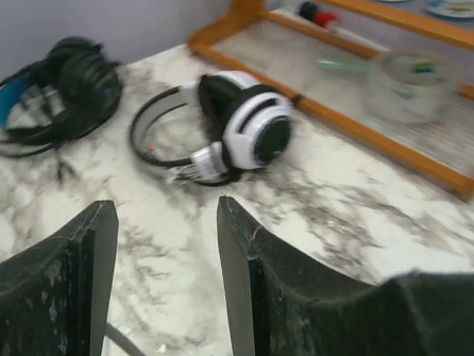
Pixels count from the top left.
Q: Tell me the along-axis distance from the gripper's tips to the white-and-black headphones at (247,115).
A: 25.2 cm
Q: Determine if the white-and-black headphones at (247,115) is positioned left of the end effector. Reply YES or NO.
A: NO
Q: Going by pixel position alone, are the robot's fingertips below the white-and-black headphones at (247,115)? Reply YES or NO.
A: YES
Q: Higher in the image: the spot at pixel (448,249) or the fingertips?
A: the fingertips
